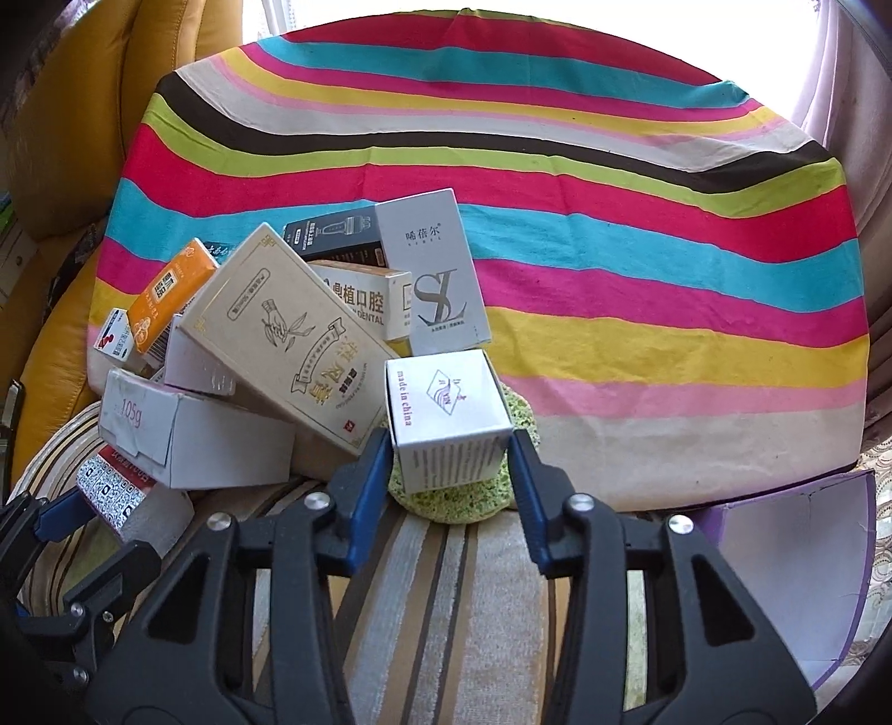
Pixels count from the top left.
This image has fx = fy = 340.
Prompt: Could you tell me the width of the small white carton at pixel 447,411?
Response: 4.0 cm wide.

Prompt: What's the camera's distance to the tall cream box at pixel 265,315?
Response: About 11.2 cm.

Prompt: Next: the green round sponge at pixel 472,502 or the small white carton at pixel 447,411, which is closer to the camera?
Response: Going with the small white carton.

